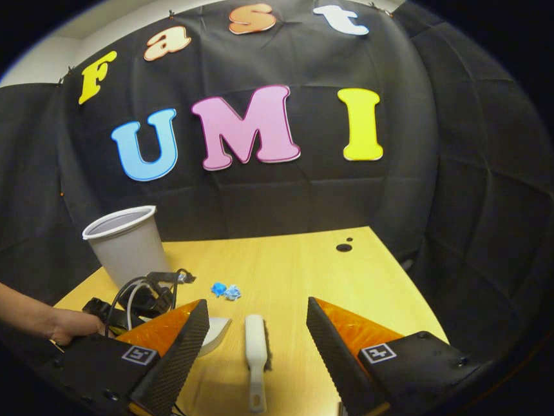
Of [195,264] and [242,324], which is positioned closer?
[242,324]

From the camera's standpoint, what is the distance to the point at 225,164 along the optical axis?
679mm

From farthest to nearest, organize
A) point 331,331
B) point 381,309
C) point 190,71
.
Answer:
point 190,71, point 381,309, point 331,331

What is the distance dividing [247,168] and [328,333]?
2.130 ft

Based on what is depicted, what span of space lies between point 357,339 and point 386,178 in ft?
2.446

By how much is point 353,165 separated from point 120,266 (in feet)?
2.579

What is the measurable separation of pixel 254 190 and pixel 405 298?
0.602 m

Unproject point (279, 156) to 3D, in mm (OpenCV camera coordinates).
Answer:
(10, -195, 669)

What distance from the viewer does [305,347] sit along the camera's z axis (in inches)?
11.51

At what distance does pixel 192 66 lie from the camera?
532 millimetres

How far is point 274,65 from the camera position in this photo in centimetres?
54.4

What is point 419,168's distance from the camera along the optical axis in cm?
66.6

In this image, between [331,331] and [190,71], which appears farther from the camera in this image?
[190,71]

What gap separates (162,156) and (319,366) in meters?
0.841

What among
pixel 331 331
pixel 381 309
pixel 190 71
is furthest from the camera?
pixel 190 71

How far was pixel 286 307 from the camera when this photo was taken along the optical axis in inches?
16.34

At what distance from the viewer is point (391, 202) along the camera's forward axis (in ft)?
2.386

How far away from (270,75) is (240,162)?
37.1 centimetres

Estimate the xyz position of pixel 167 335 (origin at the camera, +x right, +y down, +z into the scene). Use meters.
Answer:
(-0.055, 0.075, 0.076)

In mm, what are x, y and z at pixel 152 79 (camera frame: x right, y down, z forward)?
(-453, -580, 539)

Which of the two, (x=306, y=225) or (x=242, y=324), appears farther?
(x=306, y=225)

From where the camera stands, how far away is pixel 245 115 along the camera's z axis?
0.613 meters

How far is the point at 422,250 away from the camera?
2.548ft
